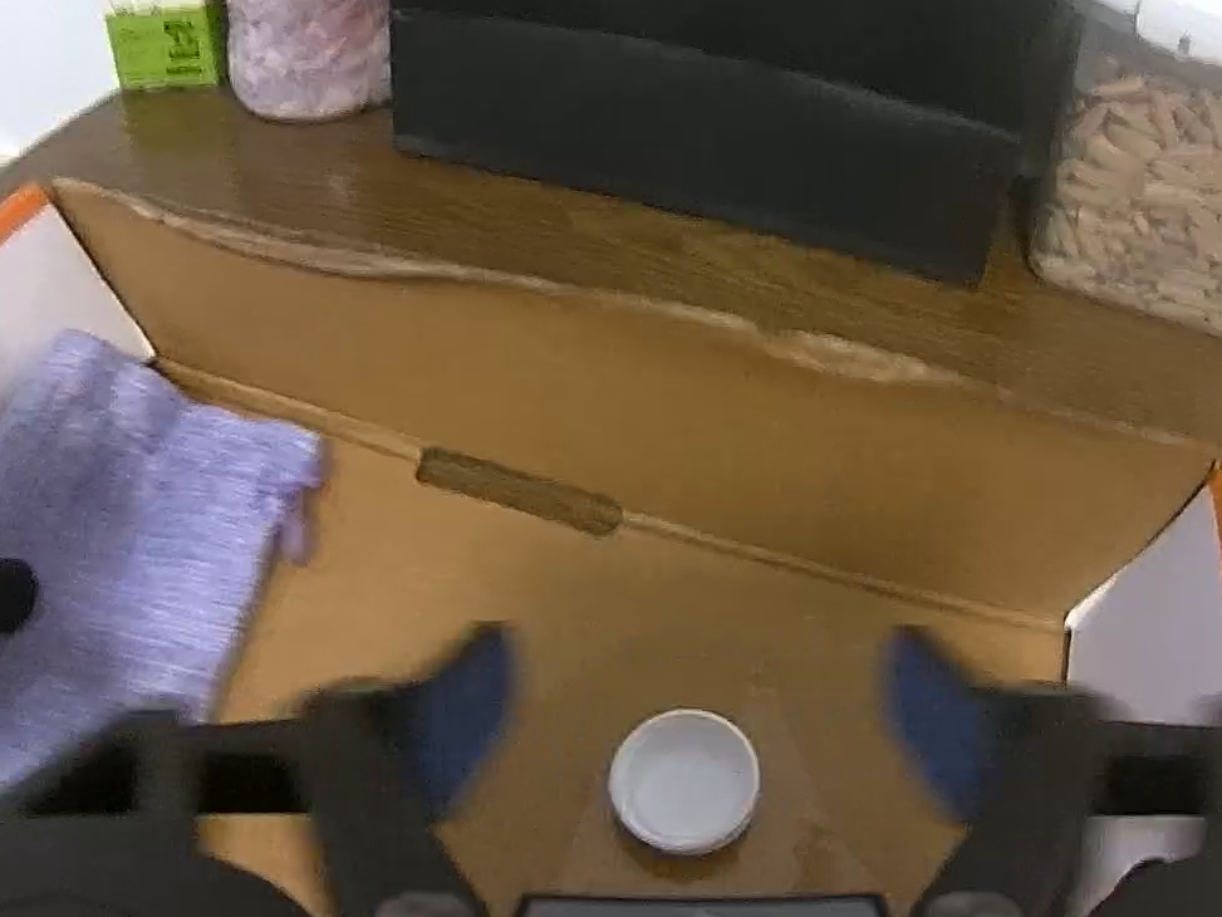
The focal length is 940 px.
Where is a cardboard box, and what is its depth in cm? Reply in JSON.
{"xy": [698, 509], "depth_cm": 23.2}
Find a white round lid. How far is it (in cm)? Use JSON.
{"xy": [685, 769], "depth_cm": 18.4}
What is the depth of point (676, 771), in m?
0.184
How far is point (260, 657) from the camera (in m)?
0.202
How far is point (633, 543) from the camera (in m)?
0.237
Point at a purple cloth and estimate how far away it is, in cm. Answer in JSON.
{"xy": [147, 503], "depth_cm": 22.0}
